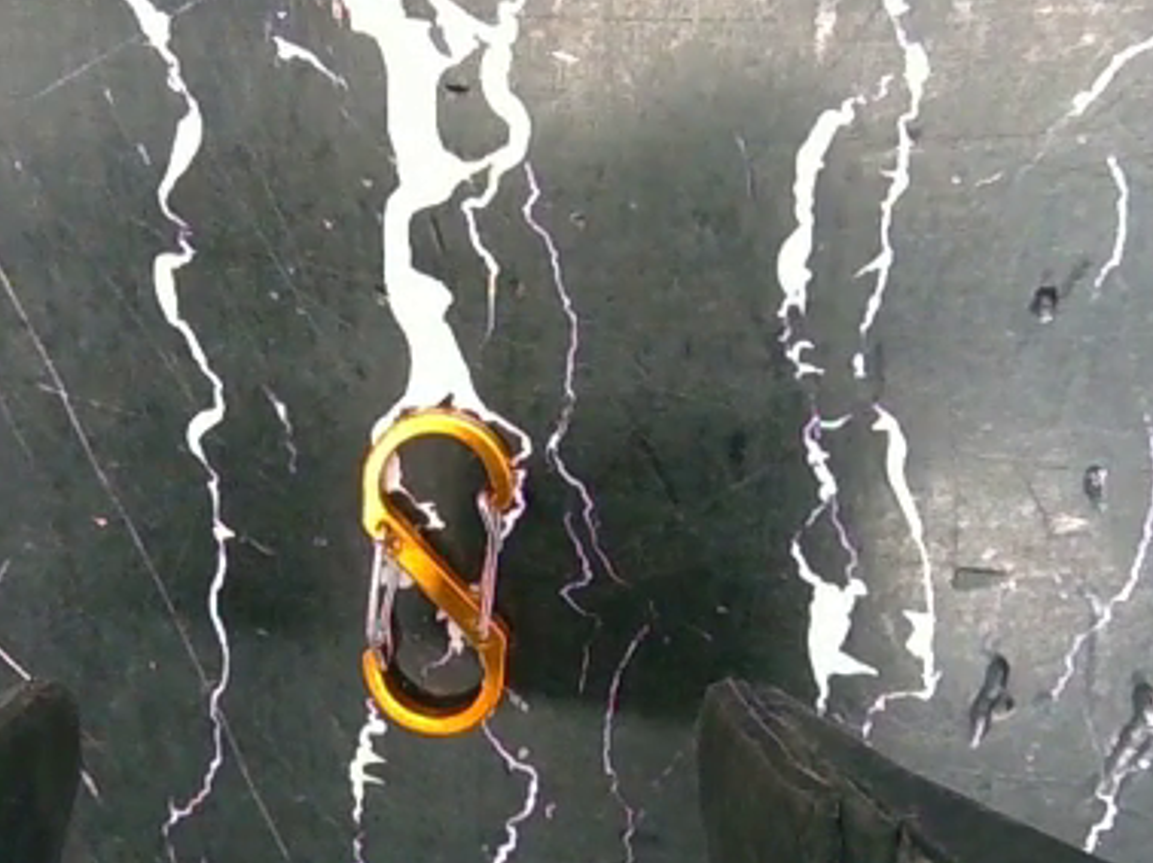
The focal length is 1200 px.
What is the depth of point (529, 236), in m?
0.166
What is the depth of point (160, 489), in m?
0.190
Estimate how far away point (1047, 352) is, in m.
0.158
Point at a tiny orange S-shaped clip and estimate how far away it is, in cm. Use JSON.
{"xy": [404, 553], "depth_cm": 18.0}
